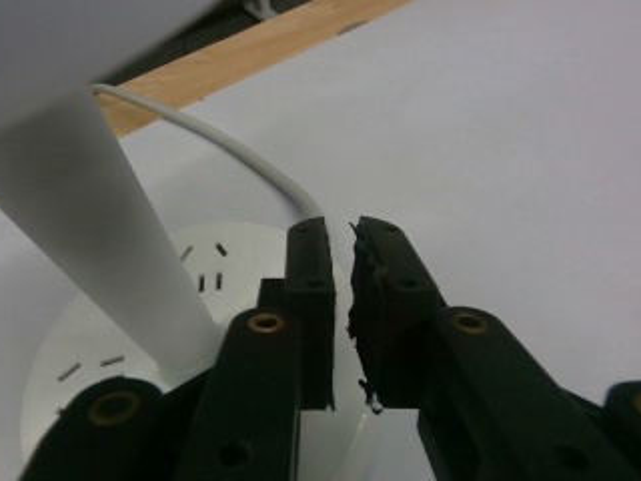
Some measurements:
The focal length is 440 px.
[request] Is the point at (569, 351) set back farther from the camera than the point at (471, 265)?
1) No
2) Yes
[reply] 1
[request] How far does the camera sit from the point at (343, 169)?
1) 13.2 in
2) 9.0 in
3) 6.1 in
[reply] 2
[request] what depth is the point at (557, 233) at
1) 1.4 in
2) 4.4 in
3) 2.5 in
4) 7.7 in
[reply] 4
